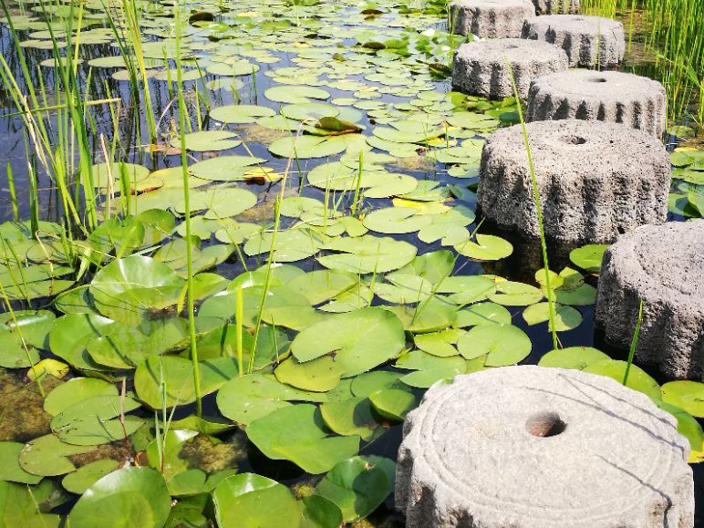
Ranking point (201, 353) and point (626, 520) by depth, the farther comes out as point (201, 353).
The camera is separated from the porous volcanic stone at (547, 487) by one hundred sixty-four centimetres.
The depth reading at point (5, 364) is two hundred thirteen centimetres.
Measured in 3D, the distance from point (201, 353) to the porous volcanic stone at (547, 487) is eighty-nine centimetres.
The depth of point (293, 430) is one hundred ninety-two centimetres.
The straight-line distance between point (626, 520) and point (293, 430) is sixty-six centimetres.
